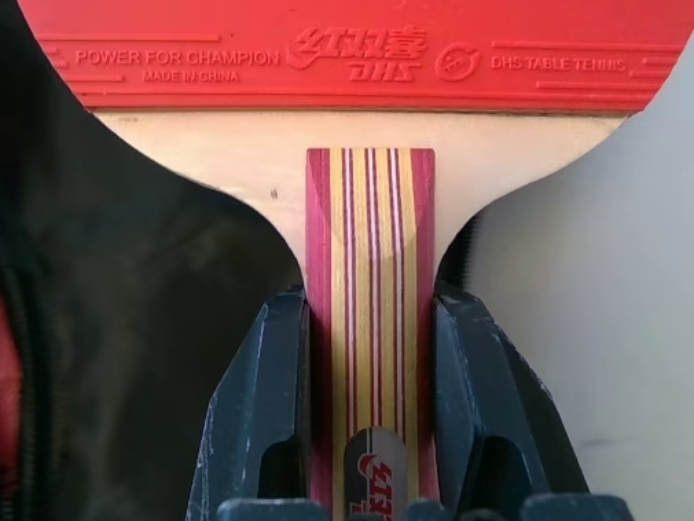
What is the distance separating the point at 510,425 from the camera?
0.263ft

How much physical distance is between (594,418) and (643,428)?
14mm

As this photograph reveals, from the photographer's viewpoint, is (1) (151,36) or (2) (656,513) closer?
(1) (151,36)

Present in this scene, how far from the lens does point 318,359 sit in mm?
107

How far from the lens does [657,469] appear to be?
155 mm

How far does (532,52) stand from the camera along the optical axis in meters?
0.111

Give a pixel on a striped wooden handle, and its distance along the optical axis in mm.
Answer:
[370,217], 108 mm

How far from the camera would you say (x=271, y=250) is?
163mm

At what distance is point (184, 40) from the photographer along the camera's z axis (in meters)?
0.105

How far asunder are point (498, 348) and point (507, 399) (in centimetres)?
1.1

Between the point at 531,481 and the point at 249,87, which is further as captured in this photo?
the point at 249,87

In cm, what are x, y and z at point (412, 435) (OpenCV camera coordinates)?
(1.3, 3.5, 10.9)

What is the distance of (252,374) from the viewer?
0.291 feet

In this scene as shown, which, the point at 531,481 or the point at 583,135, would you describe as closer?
the point at 531,481

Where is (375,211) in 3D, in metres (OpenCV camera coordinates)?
(0.006, -0.010, 0.109)

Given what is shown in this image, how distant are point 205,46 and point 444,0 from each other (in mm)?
48

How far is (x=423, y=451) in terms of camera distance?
0.109m

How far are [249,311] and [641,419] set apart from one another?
0.388ft
